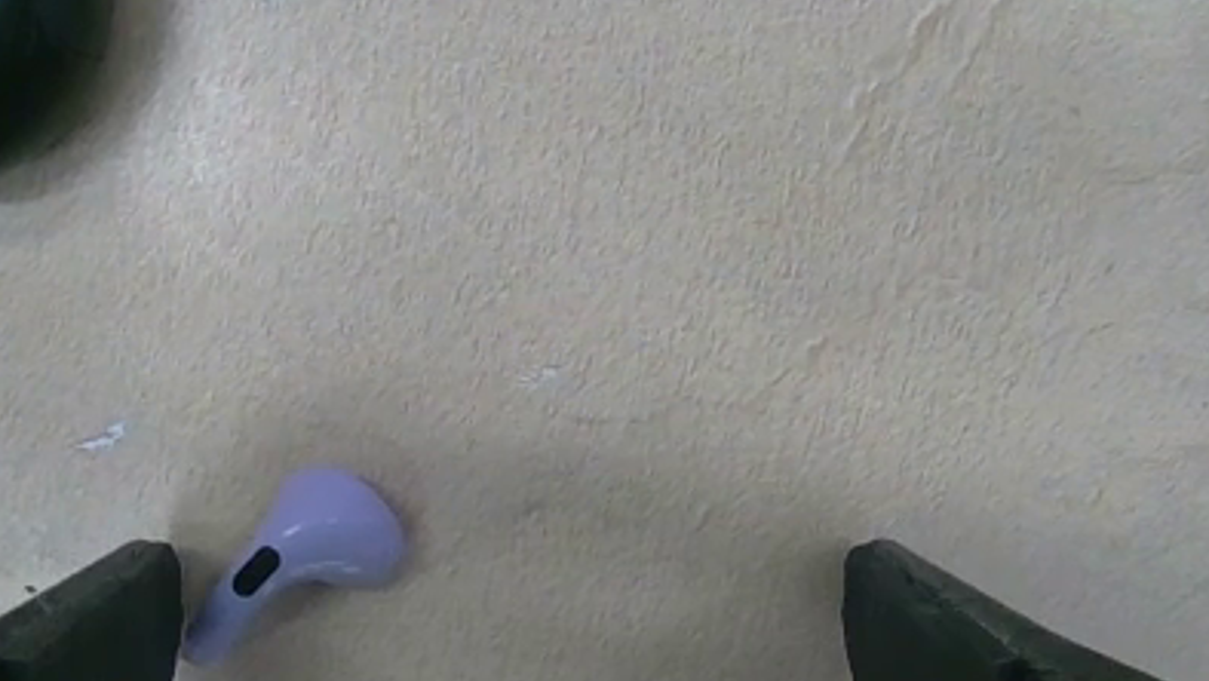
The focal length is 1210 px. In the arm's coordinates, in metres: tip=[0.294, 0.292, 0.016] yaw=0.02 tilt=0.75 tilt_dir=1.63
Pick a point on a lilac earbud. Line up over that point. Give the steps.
Lilac earbud: pixel (326, 532)
Going straight down, the gripper lands at: (512, 563)
Gap right in the image ~ -0.023 m
Gap up in the image ~ 0.005 m
Image right, in the arm's axes = (cos(yaw), sin(yaw)) = (cos(0.02), sin(0.02)) = (1.000, 0.020)
Image up, in the arm's axes = (-sin(yaw), cos(yaw)) = (-0.020, 1.000)
Move = gap right * image right + gap up * image up = -0.023 * (1.000, 0.020) + 0.005 * (-0.020, 1.000) = (-0.023, 0.005) m
Goal = tip + move = (0.294, 0.292) + (-0.023, 0.005) = (0.271, 0.297) m
Distance to move = sqrt((-0.023)**2 + 0.005**2) = 0.024 m
Already lined up (within 0.02 m)? 0.024 >= 0.02, so no
